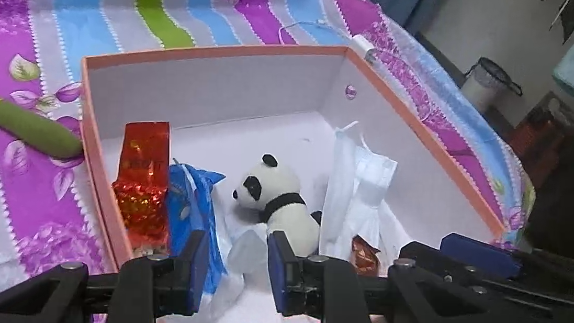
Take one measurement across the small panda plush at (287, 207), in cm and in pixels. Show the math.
Actual size ≈ 9.6 cm
Opposite edges: (249, 171), (319, 238)
Apparent size = sqrt((319 - 249)^2 + (238 - 171)^2) = 97 px
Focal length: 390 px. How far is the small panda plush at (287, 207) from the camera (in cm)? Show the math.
Distance from the camera = focal length * actual size / apparent size = 390 * 9.6 / 97 = 38.6 cm
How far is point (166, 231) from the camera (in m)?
0.353
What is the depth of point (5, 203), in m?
0.343
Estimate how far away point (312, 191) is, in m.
0.461
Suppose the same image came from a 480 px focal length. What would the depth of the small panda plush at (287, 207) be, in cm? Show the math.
Distance from the camera = focal length * actual size / apparent size = 480 * 9.6 / 97 = 47.5 cm
